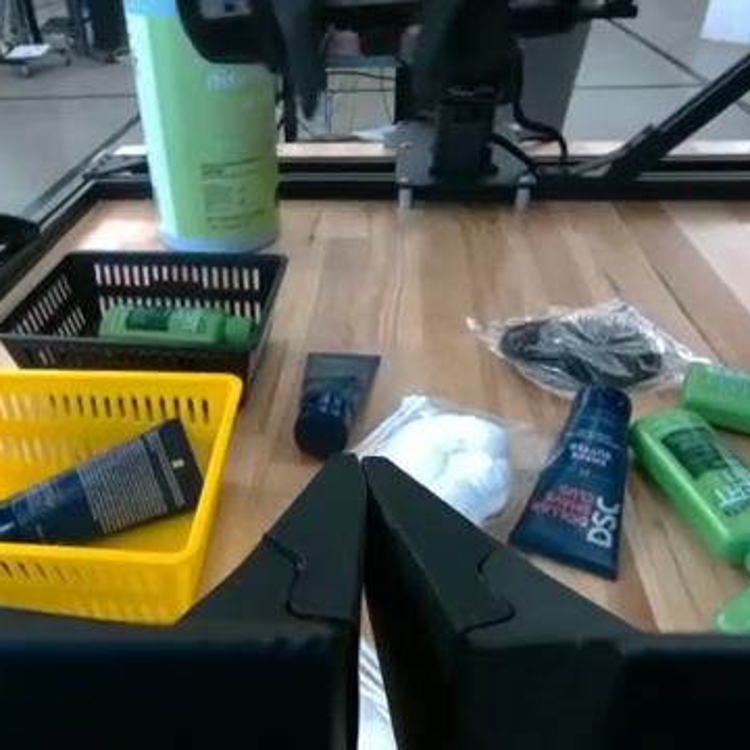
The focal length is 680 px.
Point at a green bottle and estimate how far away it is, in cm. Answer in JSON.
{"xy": [171, 323], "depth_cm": 43.0}
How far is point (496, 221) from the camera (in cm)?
59.6
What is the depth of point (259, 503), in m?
0.332
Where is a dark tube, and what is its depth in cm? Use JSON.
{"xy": [94, 490], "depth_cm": 30.7}
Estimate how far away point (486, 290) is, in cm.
49.7
